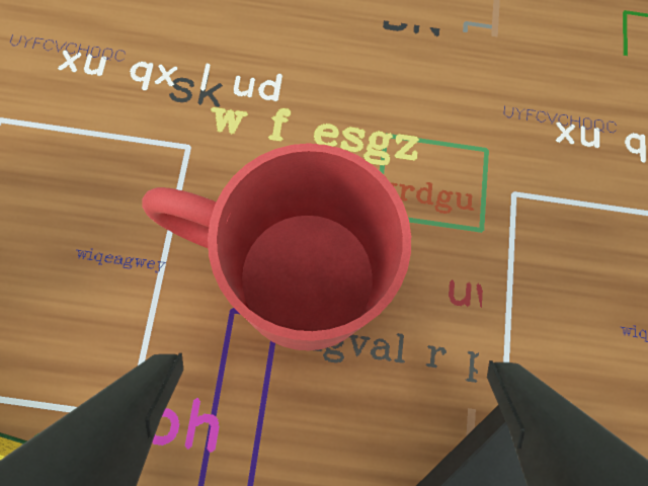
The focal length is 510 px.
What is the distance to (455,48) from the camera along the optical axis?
0.291 m

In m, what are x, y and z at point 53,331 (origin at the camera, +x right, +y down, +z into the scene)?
(-0.128, 0.042, 0.243)

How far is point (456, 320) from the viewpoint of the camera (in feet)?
0.830

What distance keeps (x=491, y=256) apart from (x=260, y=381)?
0.429ft

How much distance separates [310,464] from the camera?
0.767 feet

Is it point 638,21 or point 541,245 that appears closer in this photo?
point 541,245

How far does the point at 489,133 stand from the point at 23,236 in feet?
0.808

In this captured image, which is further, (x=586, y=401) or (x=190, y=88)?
(x=190, y=88)

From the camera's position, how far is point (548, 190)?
272mm

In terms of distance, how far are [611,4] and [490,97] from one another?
3.92 inches

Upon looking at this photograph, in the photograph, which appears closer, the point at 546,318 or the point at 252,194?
the point at 252,194

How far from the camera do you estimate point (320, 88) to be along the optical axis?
281 mm

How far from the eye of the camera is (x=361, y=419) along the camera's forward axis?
240mm

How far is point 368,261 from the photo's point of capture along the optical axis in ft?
0.833

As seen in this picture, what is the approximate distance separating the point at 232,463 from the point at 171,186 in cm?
13.7

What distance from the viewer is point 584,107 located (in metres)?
0.285

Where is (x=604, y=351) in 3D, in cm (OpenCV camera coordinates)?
(13.8, 5.4, 25.2)
